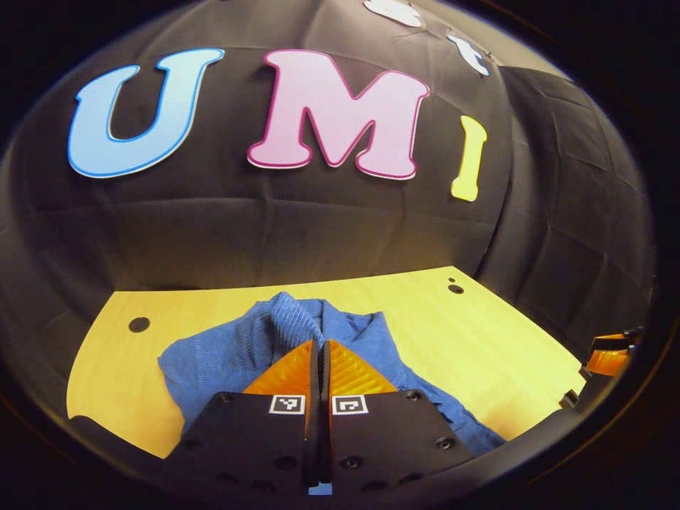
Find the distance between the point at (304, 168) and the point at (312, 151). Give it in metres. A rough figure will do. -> 0.04 metres
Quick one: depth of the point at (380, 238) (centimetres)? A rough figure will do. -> 58 centimetres
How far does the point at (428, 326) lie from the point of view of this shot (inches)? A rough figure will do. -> 18 inches
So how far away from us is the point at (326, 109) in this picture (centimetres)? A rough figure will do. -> 35 centimetres
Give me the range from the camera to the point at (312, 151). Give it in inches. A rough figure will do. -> 15 inches
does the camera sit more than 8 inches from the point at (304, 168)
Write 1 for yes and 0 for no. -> 1
